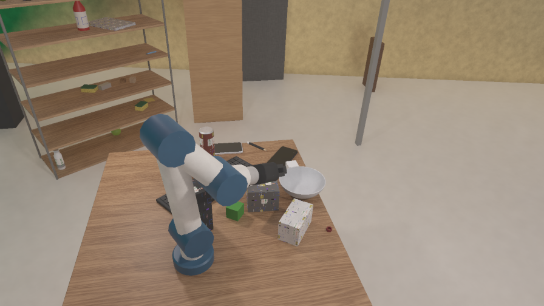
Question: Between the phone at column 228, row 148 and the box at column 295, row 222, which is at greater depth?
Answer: phone

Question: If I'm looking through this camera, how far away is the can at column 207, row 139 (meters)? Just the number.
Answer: 1.32

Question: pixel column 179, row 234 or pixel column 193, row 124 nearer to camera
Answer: pixel column 179, row 234

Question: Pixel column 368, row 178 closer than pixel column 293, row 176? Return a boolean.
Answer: false

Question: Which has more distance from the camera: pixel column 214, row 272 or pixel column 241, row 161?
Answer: pixel column 241, row 161

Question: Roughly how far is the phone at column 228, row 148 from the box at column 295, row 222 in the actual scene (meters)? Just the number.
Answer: 0.53

